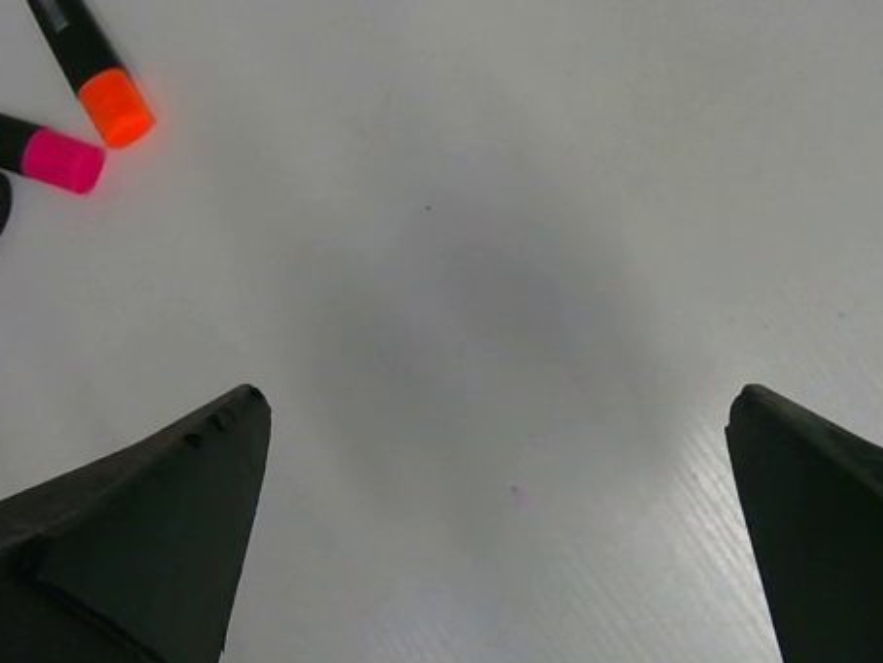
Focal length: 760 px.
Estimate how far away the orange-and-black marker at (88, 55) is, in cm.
37.3
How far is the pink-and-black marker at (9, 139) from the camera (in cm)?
37.3
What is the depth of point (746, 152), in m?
0.346
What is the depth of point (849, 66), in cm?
34.5
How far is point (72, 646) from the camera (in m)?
0.081
